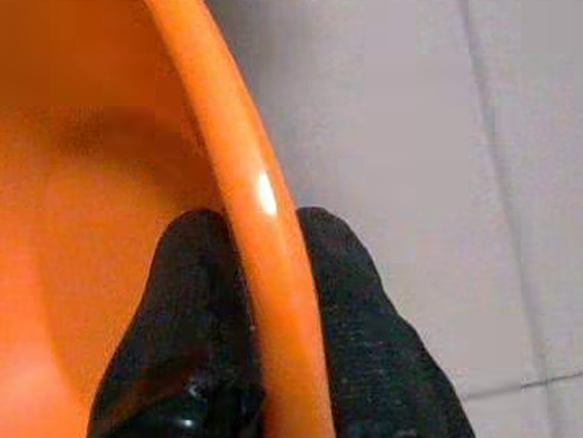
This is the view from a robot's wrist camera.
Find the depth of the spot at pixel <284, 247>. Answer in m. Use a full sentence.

The depth of the spot at pixel <284, 247> is 0.062 meters.

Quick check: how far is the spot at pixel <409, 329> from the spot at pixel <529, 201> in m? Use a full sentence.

distance from the spot at pixel <409, 329> to the spot at pixel <529, 201> is roughly 0.653 meters

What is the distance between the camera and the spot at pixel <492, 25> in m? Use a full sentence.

The range from the camera to the spot at pixel <492, 25> is 0.698 meters.

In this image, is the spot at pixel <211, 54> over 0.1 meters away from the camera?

no

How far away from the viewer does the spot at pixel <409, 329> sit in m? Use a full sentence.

The spot at pixel <409, 329> lies at roughly 0.072 meters from the camera.

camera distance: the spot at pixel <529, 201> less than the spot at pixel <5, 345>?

no

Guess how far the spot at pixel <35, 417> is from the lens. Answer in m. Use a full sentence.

The spot at pixel <35, 417> appears at a camera distance of 0.178 meters.

